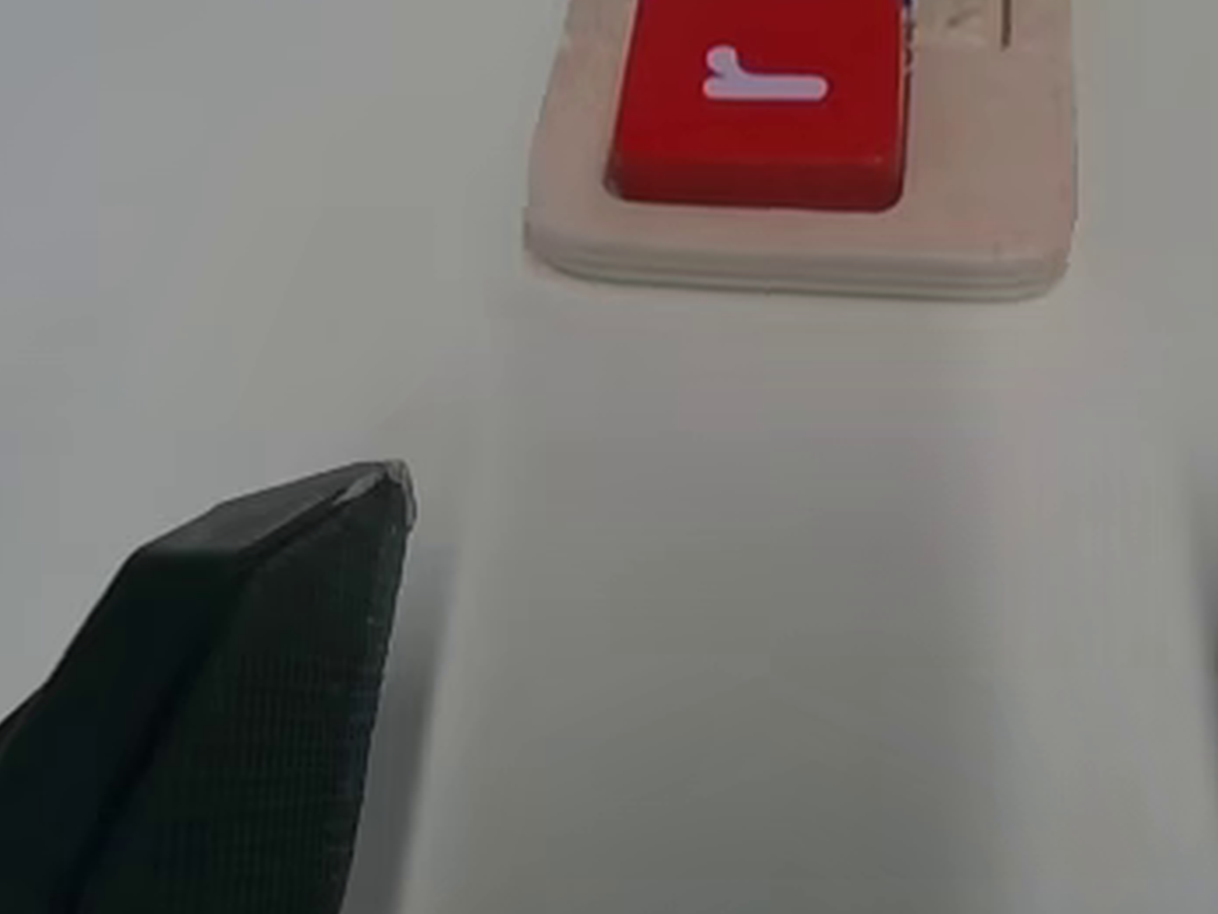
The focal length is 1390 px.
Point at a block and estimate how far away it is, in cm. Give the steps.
Position in the image: (764, 78)
Opposite edges: (621, 92), (904, 92)
Size in pixels = 904 − 621 = 283 px
Actual size ≈ 3.1 cm
Depth = focal length × actual size ÷ size in pixels = 1390 × 3.1 ÷ 283 = 15.2 cm
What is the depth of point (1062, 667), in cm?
12.4
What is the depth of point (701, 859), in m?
0.115
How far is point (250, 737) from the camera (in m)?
0.075
